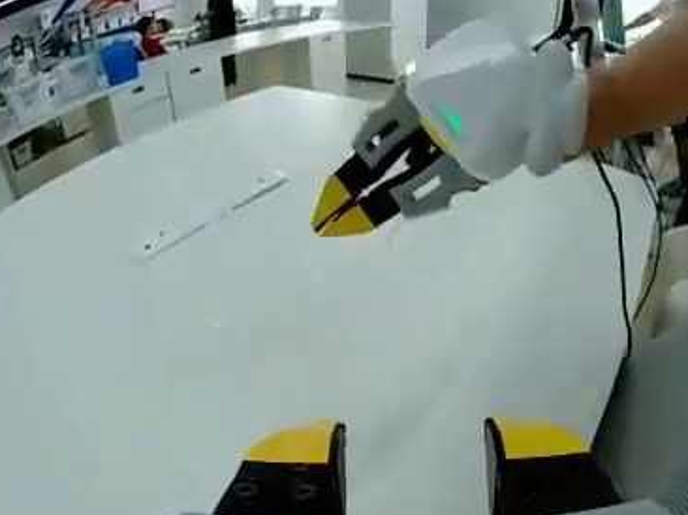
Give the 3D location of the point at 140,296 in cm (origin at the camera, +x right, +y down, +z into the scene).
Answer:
(-26.7, 5.1, 46.8)

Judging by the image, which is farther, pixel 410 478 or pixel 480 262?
pixel 480 262

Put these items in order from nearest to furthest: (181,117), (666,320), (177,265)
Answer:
(177,265) → (666,320) → (181,117)

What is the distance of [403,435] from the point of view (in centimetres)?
30.6

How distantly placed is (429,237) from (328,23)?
383.0cm

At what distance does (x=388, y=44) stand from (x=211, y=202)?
383.3 centimetres

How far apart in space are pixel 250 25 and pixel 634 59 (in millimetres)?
4968

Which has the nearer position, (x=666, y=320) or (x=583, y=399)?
(x=583, y=399)

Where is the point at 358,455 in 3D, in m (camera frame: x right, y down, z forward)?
(0.006, 0.160, 0.295)

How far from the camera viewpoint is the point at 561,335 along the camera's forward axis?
365 mm

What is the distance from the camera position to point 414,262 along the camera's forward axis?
482 millimetres

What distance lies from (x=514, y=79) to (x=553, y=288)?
1.127 ft

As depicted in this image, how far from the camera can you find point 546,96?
5.67 inches

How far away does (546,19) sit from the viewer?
11.412 ft

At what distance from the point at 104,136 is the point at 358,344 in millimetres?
2696

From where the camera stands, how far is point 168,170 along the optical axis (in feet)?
2.532

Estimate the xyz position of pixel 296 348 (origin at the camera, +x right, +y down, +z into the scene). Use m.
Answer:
(-0.049, 0.091, 0.391)

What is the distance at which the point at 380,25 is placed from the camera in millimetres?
3433

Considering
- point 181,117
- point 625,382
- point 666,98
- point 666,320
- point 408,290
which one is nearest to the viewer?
point 666,98

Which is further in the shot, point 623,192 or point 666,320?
point 666,320

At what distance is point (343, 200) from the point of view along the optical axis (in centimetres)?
26.4

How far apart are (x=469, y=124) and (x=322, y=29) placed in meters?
3.524

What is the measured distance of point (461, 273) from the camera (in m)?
0.458
